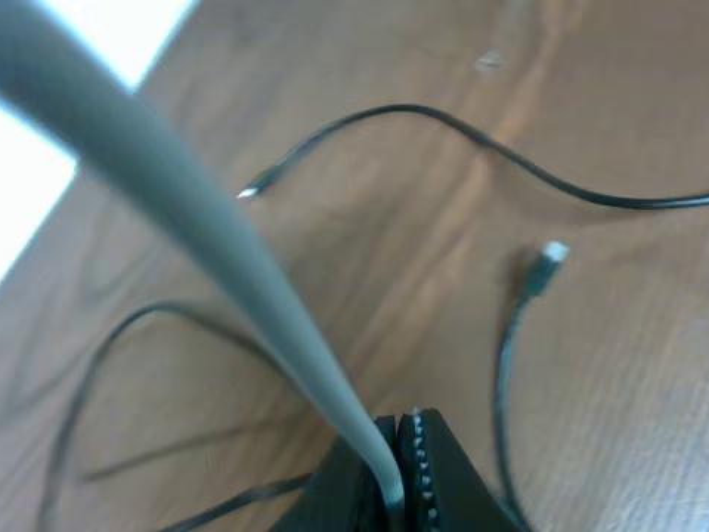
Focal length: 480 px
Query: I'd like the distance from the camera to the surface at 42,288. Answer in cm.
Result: Approximately 39.4cm.
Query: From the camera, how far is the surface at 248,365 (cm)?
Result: Approximately 29.6cm.
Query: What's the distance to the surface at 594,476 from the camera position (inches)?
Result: Approximately 8.1in.
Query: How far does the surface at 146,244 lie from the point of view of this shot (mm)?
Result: Approximately 369mm.
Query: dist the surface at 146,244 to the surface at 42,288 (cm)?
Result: Approximately 9.9cm.
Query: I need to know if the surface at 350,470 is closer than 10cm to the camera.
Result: Yes.
